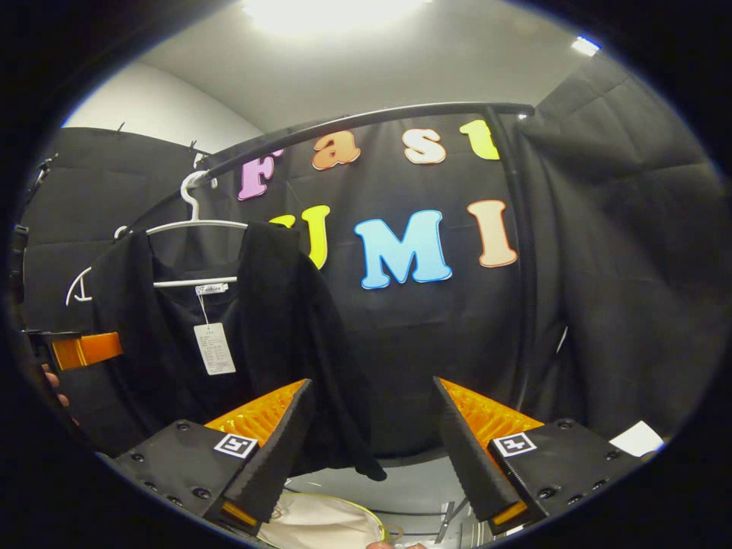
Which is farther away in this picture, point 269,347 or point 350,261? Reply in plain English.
Checking point 269,347 against point 350,261, the farther from the camera turns out to be point 350,261.
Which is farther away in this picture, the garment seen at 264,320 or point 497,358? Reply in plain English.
Checking the garment seen at 264,320 against point 497,358, the farther from the camera turns out to be point 497,358.
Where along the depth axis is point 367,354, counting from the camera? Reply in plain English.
Relative to the camera, point 367,354 sits at a depth of 88.8 cm.
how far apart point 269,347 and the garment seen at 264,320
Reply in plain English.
Going straight from point 269,347 to the garment seen at 264,320 covers 4.0 cm.
